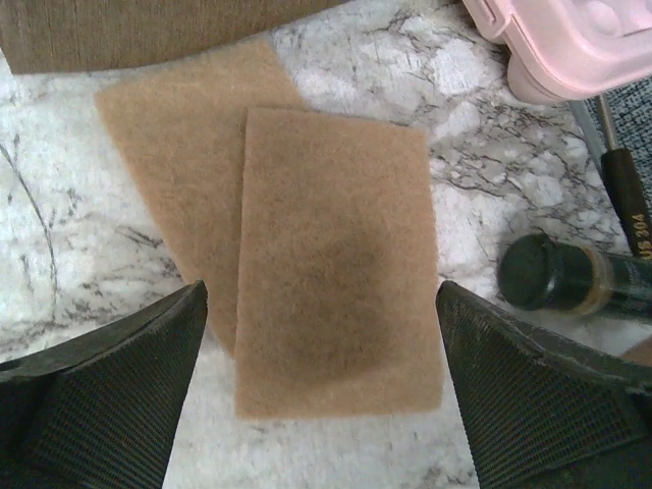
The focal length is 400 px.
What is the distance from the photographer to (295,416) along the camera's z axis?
0.577 ft

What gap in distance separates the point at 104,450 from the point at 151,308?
0.04 metres

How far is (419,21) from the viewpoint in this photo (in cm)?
26.6

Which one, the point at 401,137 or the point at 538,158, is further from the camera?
the point at 538,158

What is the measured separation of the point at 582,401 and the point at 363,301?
131 millimetres

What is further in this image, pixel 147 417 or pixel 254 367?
pixel 254 367

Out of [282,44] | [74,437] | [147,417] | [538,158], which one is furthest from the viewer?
[538,158]

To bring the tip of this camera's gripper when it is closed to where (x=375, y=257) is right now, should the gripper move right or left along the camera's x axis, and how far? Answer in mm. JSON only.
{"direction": "right", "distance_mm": 29}

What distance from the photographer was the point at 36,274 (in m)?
0.18

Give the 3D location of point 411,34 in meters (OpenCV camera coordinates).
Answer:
(0.055, -0.140, 0.262)

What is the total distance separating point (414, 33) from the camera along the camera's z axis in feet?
0.86

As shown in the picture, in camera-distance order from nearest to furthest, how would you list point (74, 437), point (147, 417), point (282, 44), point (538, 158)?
point (74, 437) < point (147, 417) < point (282, 44) < point (538, 158)

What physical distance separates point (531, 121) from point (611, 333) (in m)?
0.14

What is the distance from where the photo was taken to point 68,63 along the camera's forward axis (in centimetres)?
18.8

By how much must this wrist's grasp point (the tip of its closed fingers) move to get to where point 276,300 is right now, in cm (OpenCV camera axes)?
(-1.8, 0.6, 3.4)

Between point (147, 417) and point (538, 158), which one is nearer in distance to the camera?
point (147, 417)

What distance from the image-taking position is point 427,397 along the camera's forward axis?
19.3cm

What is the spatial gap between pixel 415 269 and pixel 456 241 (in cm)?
4.5

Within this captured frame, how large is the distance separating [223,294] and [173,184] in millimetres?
60

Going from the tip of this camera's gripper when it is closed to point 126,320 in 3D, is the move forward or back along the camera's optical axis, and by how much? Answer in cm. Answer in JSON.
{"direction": "back", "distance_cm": 4.4}

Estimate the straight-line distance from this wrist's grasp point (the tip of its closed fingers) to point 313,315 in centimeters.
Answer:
3.9

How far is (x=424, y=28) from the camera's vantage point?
265 mm

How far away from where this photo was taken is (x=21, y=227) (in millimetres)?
182

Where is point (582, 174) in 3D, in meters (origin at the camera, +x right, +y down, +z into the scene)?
(0.171, -0.048, 0.266)

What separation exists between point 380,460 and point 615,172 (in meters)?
0.25

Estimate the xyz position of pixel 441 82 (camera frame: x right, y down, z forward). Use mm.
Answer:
(73, -107, 258)

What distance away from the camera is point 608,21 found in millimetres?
217
